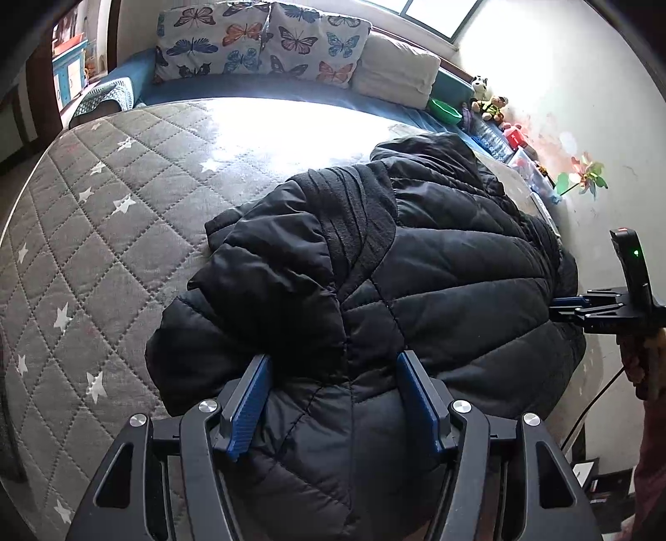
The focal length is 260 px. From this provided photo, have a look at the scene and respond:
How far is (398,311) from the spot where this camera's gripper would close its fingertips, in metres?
0.04

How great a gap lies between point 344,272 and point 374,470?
101 mm

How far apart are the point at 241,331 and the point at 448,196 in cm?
17.6

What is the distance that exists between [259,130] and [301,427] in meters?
0.38

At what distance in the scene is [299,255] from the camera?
0.395ft

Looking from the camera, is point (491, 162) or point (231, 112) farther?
point (491, 162)

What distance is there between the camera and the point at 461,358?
136 millimetres

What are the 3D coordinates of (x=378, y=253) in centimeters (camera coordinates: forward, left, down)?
(14.2, -2.6, -1.9)

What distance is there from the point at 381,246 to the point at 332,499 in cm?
13.7

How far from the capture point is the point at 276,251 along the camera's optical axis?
120mm

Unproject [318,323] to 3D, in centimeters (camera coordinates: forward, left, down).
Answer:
(11.5, 0.7, 1.6)

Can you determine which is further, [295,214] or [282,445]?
[295,214]

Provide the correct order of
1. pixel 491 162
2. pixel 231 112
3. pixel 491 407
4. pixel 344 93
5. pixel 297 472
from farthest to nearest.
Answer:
1. pixel 344 93
2. pixel 491 162
3. pixel 231 112
4. pixel 491 407
5. pixel 297 472

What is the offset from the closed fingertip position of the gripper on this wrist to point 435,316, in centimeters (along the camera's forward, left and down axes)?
(0.7, -5.9, -1.9)

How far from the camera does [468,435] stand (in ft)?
0.20

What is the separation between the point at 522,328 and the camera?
0.517 ft

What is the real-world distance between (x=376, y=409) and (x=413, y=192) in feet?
0.48

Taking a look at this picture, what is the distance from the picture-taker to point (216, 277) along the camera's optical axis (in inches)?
4.55

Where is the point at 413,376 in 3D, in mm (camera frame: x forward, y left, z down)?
(99, -34, 37)

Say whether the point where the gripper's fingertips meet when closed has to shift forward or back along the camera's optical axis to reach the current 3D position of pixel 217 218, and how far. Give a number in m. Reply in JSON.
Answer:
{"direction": "forward", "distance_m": 0.079}

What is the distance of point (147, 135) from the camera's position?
250 millimetres

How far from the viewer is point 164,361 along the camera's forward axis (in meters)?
0.10

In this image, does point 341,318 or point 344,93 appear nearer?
point 341,318

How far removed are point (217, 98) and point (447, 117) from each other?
1960mm

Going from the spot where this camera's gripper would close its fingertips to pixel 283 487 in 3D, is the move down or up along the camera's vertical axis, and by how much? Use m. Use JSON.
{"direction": "down", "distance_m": 0.055}

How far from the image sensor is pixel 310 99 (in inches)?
44.52

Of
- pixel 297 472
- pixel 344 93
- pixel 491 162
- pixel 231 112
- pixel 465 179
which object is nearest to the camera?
pixel 297 472
